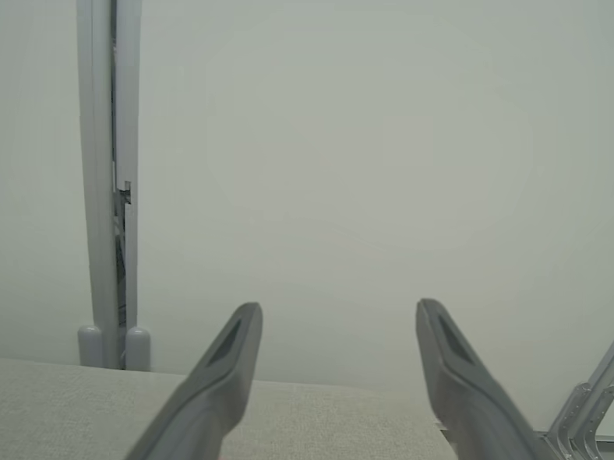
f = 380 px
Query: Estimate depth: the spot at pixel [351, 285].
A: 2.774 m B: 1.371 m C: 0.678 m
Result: C
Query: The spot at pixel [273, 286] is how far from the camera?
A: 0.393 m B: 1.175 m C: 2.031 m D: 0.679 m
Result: D
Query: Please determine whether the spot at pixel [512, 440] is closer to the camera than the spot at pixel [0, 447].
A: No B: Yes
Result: B
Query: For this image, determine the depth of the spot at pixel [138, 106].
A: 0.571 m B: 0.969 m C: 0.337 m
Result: A
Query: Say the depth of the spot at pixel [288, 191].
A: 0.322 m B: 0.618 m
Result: B
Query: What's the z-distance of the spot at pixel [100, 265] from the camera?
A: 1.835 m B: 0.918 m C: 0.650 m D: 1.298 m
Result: C
